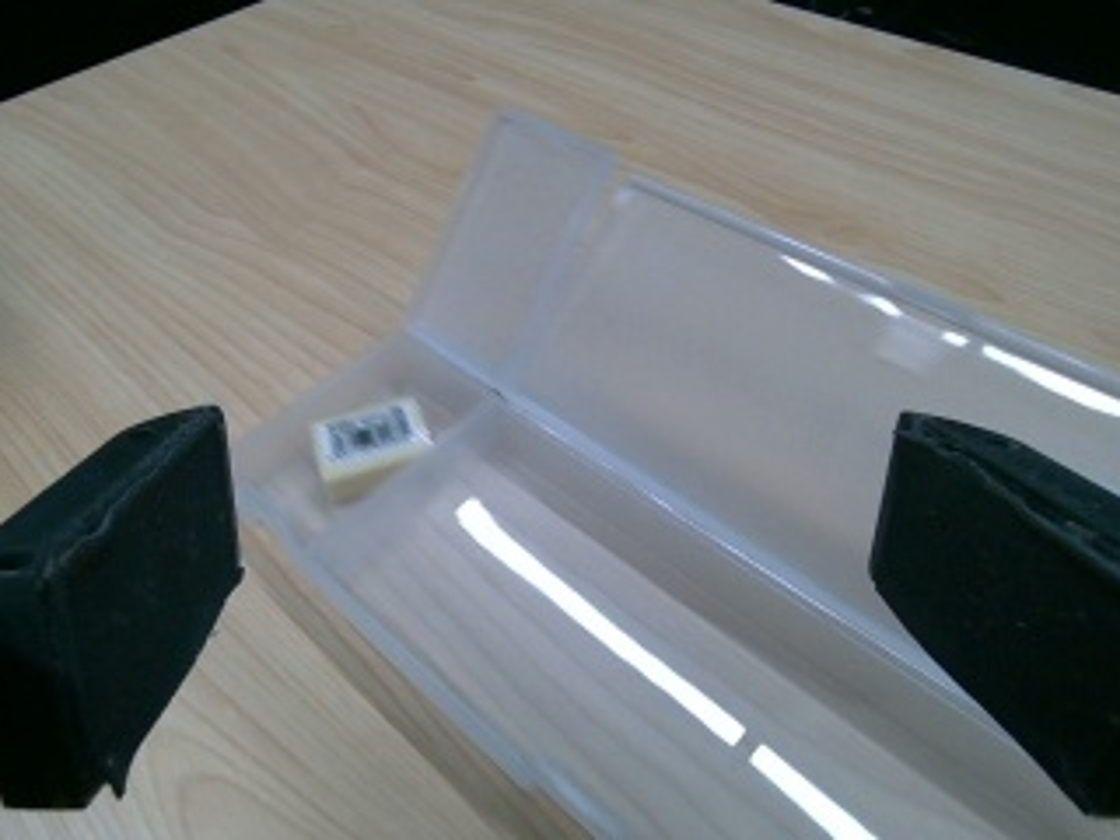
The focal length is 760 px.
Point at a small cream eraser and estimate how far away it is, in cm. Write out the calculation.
Pixel: (372, 439)
Endpoints: (321, 465), (428, 432)
Size in pixels = √((428 − 321)² + (465 − 432)²) = 112 px
Real size ≈ 3.2 cm
Distance from the camera = focal length × real size ÷ size in pixels = 760 × 3.2 ÷ 112 = 21.7 cm
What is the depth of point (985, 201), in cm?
30.5
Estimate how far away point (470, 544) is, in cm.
21.0
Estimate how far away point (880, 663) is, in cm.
18.3
